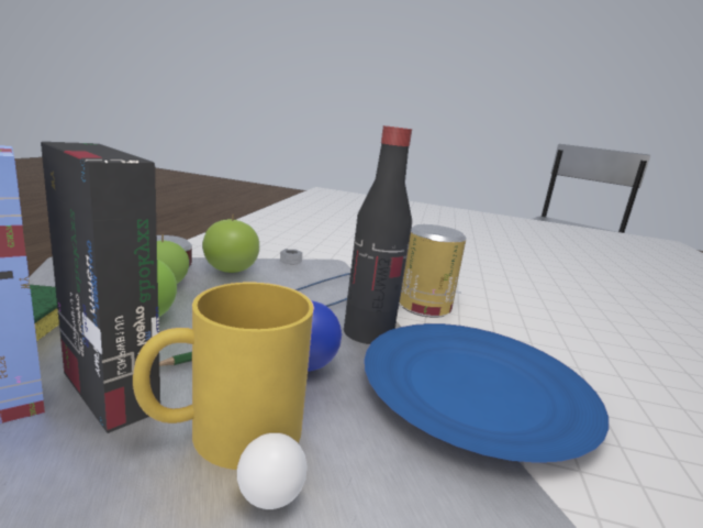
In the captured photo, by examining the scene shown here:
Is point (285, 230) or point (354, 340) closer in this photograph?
point (354, 340)

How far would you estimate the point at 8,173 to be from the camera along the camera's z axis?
272 millimetres

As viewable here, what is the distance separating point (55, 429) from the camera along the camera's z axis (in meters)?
0.315

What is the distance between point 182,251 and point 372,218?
268 millimetres

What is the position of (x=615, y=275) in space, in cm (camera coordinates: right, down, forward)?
(52.8, 2.3, 88.1)

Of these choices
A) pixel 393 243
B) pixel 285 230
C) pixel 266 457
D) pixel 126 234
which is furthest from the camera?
pixel 285 230

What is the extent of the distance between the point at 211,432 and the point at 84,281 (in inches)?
5.26

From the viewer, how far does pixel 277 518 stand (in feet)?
0.877

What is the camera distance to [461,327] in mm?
522

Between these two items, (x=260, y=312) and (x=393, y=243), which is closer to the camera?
(x=260, y=312)

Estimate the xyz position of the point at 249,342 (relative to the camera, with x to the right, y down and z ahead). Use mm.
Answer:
(-62, 48, 270)

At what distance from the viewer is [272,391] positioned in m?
0.287

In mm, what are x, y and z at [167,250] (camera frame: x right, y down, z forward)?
(-229, -17, 548)

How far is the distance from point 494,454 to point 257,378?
0.180 meters

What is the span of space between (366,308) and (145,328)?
0.230 metres

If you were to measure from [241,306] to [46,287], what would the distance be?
274 millimetres

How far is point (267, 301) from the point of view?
34.6cm

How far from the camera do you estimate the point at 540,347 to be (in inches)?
21.05

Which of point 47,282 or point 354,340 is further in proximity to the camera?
point 47,282

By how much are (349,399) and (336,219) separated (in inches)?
28.37

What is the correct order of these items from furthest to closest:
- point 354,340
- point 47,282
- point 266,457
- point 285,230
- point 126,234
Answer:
1. point 285,230
2. point 47,282
3. point 354,340
4. point 126,234
5. point 266,457

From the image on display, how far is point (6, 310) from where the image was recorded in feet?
0.964

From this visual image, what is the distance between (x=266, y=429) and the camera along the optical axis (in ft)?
0.966
